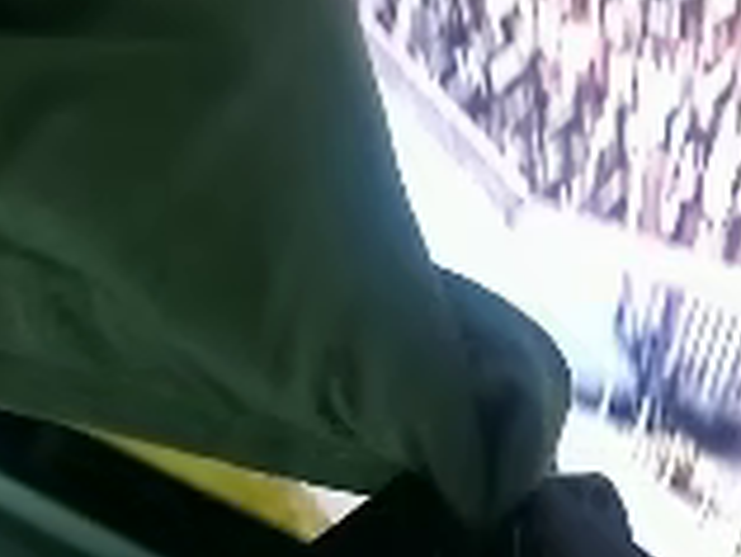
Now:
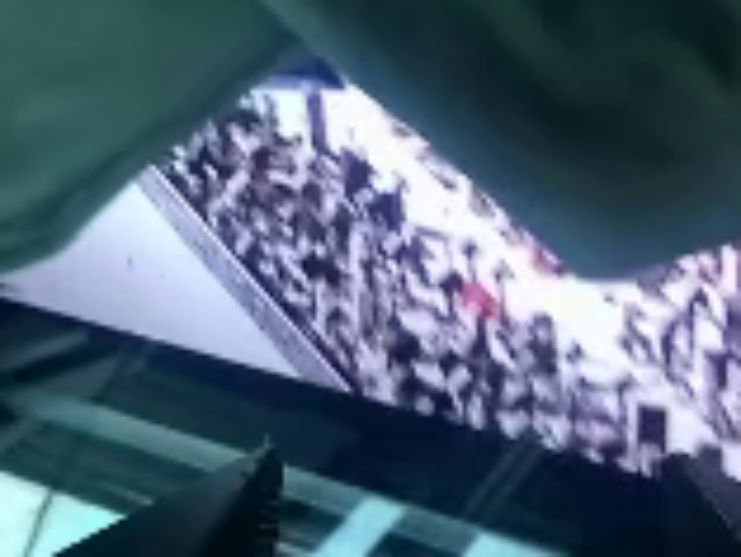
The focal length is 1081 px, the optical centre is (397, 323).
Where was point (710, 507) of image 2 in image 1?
on the gripper
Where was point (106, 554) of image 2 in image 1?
on the gripper
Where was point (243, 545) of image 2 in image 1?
on the gripper
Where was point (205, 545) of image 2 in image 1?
on the gripper
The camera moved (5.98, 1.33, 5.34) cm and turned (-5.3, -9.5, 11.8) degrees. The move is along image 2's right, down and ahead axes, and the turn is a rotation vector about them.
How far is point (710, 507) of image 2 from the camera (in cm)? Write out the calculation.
In image 1: it moves with the camera, so can't triangulate
Depth ≈ 14.4 cm
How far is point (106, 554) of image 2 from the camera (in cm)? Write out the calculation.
In image 1: it moves with the camera, so can't triangulate
Depth ≈ 12.1 cm
